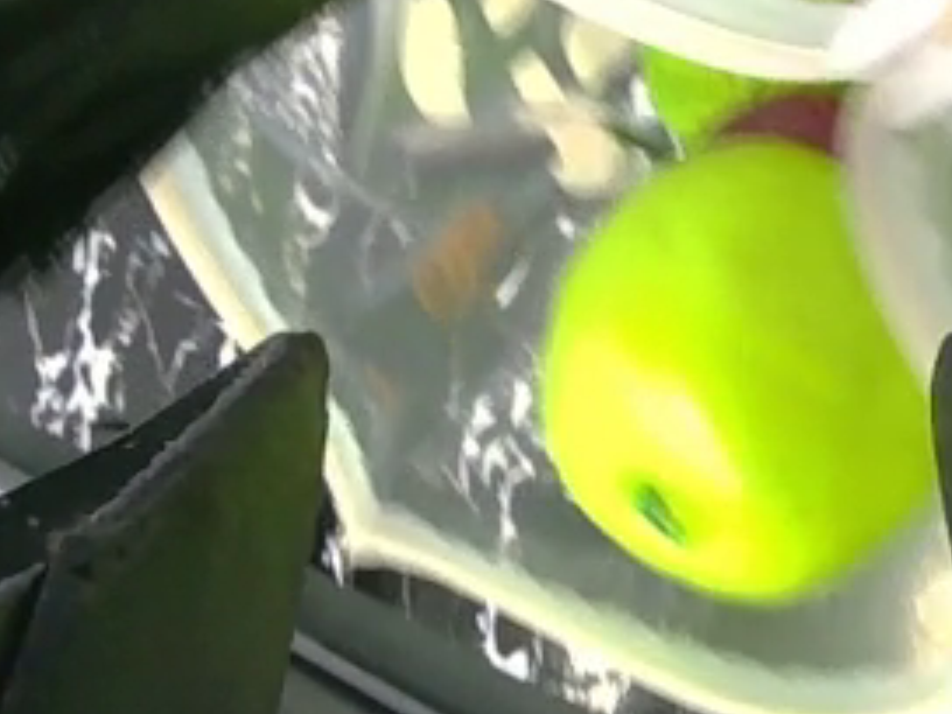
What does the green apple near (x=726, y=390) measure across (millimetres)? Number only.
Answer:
63
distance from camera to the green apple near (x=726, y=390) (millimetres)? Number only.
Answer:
222
